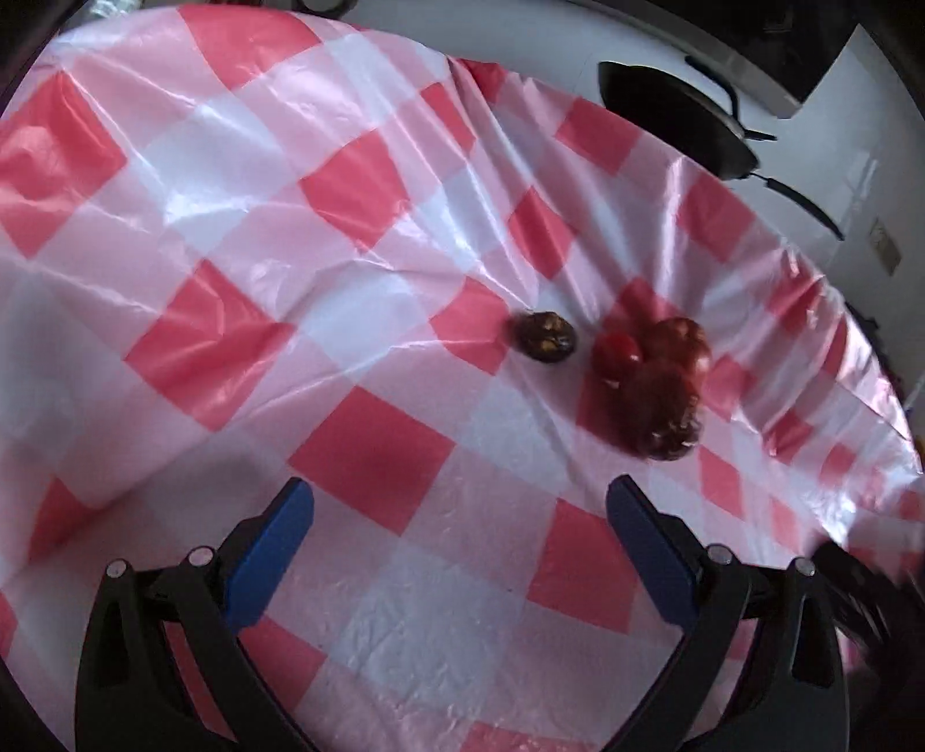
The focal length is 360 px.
Q1. To get to the small dark round fruit seen at (x=544, y=345), which way along the depth axis does the black wok move, closer to the camera or farther from it?
A1. closer

Q2. Taking the small dark round fruit seen at (x=544, y=345) as the fixed target, in which direction, right or left, must the red pomegranate travel within the frame?
A2. left

Q3. Hey, in this wrist-cam shot, is the black wok down or up from the small red fruit seen at (x=619, y=350)?
A3. up

Q4. Is the small dark round fruit seen at (x=544, y=345) too wide for the jaws at an opening of 0.019 meters?
A4. yes

Q5. On the screen, to get to the small dark round fruit seen at (x=544, y=345), which vertical direction does the black wok need to take?
A5. down

Q6. On the screen, to get to the red pomegranate, which vertical direction does the black wok need to take?
A6. down

